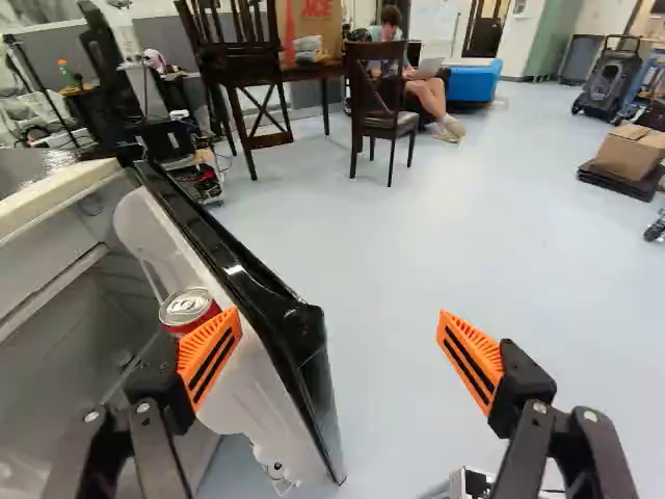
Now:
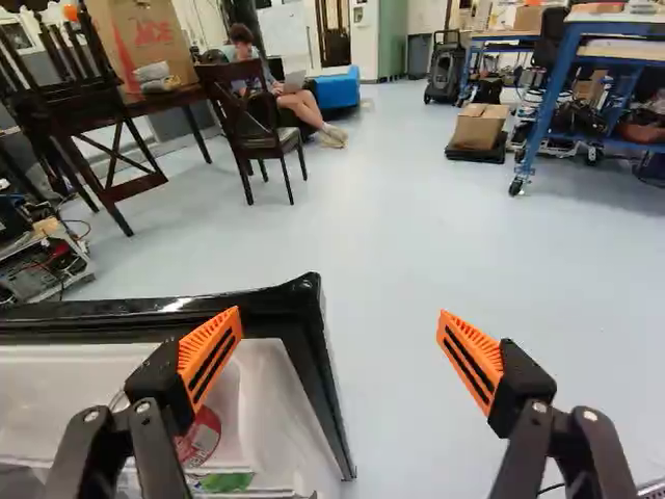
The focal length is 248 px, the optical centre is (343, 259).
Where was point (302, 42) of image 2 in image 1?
[449, 28]
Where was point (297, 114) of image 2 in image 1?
[421, 101]
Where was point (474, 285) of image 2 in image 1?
[558, 317]
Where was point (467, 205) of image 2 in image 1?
[583, 234]
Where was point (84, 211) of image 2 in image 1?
[228, 151]
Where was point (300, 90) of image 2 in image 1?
[432, 78]
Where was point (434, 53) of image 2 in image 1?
[601, 59]
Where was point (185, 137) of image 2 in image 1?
[315, 108]
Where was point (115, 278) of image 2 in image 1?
[236, 209]
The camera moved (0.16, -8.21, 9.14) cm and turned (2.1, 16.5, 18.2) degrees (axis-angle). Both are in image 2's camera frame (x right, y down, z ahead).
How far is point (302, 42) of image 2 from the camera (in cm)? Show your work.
Match in image 1: (449, 28)
Lens distortion: small
Corrected for the turn = (449, 28) rotated by (-2.1, -16.5, -18.2) degrees = (302, 43)
Shift in y = 43 − 42 = 1 px, too small to triangulate
Depth ≈ 566.4 cm
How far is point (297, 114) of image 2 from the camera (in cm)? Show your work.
Match in image 1: (421, 101)
Lens distortion: small
Corrected for the turn = (421, 101) rotated by (-2.1, -16.5, -18.2) degrees = (299, 112)
Shift in x = 299 − 297 = 2 px, too small to triangulate
Depth ≈ 255.7 cm
